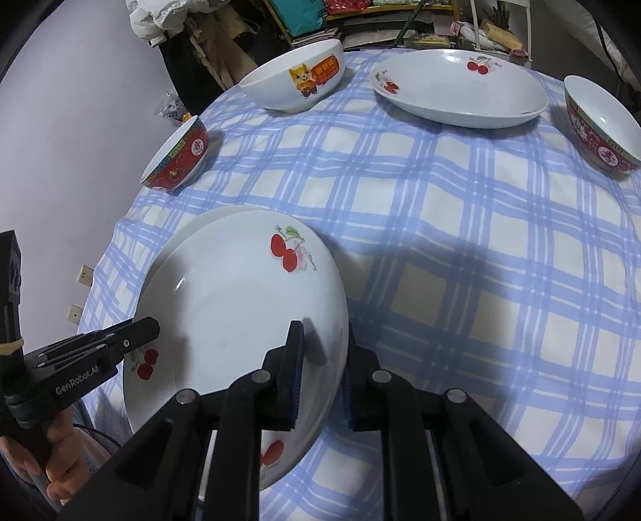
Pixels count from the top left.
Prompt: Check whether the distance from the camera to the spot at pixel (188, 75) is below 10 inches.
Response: No.

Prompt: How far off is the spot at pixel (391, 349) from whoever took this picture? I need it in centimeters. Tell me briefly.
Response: From the lens, the spot at pixel (391, 349) is about 12.7 centimeters away.

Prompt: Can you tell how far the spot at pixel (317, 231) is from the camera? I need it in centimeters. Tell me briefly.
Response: The depth of the spot at pixel (317, 231) is 17.6 centimeters.

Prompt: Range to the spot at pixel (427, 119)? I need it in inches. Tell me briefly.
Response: The spot at pixel (427, 119) is at a depth of 7.1 inches.

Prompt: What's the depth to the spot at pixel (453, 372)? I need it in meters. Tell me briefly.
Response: The spot at pixel (453, 372) sits 0.109 meters from the camera.

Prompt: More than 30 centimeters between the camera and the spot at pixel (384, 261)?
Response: No.

